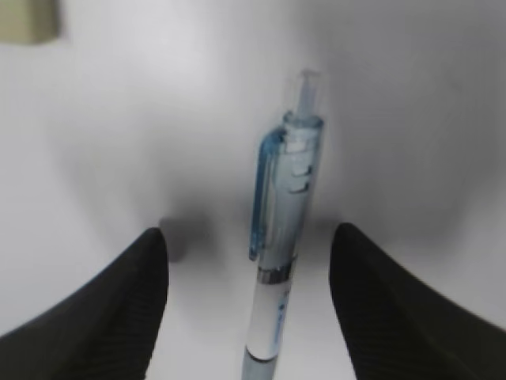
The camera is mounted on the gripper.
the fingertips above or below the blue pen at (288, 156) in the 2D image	Below.
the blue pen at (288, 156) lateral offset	Right 0.4 inches.
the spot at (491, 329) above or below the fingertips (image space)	Below.
